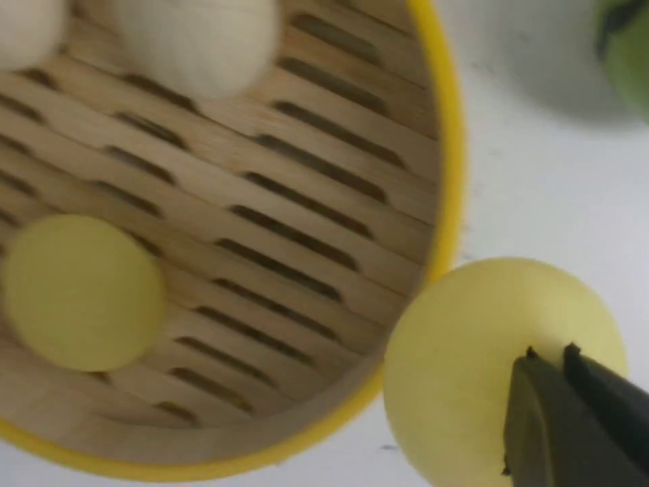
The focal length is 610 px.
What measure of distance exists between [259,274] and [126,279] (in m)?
0.047

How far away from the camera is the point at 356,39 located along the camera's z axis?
0.207 meters

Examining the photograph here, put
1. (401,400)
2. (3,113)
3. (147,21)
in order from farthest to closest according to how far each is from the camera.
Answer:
1. (3,113)
2. (147,21)
3. (401,400)

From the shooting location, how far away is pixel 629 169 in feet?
0.772

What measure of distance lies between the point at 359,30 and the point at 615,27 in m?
0.076

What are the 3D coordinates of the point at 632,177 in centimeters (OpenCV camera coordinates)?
(11.6, -2.5, 23.6)

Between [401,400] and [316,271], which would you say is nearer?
[401,400]

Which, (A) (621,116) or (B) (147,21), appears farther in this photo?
(A) (621,116)

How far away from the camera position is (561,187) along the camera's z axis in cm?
23.8

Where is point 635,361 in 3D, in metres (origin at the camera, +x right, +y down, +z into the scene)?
(0.122, 0.046, 0.244)

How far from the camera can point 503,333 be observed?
111 mm

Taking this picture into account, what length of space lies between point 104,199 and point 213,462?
4.03 inches

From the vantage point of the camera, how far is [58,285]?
8.23 inches

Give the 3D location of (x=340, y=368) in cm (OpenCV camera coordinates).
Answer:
(0.6, 4.5, 22.1)

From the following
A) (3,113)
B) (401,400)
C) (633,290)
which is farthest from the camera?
(633,290)

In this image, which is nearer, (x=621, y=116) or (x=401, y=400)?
(x=401, y=400)

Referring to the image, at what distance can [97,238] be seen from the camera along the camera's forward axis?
21.6cm

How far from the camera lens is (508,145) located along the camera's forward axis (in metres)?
0.237

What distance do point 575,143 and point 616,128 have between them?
0.015m

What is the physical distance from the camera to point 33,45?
203 mm

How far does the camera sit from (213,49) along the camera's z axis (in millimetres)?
182

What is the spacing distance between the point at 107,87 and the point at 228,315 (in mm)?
92

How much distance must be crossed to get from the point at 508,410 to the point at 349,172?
127 mm
